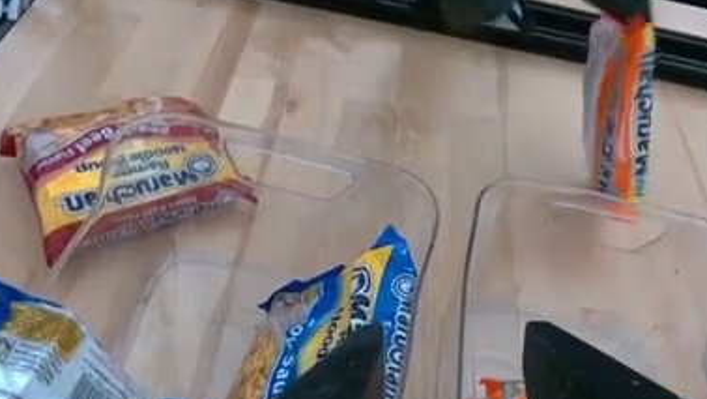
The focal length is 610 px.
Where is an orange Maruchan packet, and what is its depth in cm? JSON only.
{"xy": [621, 45], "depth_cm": 37.8}
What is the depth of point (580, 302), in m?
0.42
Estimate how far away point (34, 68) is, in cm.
46.5
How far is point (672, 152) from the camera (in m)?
0.56
